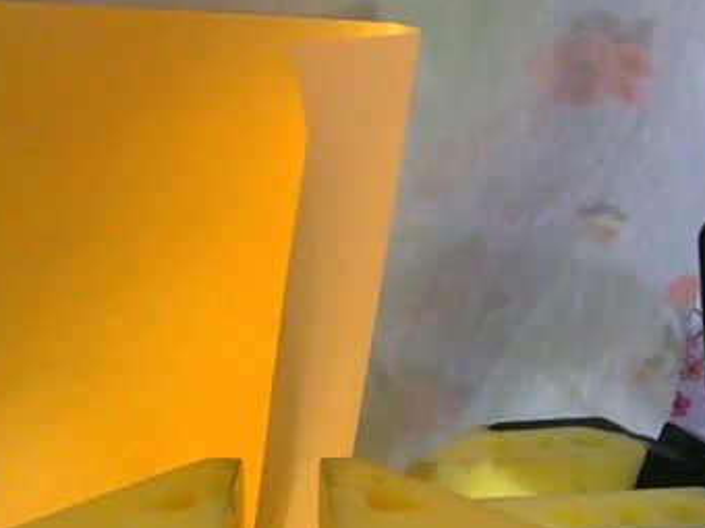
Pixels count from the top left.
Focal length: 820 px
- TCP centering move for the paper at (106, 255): Left by 1.0 in / up by 0.3 in.
